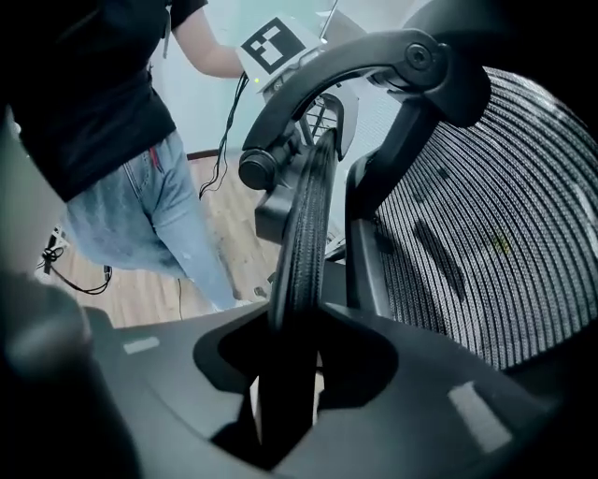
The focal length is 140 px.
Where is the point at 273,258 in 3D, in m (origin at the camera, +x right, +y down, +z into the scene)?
(-0.208, 0.175, 1.087)

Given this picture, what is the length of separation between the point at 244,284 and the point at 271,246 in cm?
36.6

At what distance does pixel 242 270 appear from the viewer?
97.1 centimetres

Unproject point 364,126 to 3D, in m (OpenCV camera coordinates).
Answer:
(0.493, -0.831, 0.856)

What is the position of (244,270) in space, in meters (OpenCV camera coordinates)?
(-0.404, 0.251, 0.974)

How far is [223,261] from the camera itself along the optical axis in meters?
0.961

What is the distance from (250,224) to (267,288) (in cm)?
55.1

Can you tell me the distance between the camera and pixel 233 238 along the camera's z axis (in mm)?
1071

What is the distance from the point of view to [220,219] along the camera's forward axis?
3.653ft

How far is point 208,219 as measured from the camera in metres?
1.085

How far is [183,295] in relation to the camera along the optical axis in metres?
0.765

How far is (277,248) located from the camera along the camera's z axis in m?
1.139

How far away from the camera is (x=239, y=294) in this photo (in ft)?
2.916

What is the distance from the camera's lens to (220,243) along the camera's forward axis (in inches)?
40.02
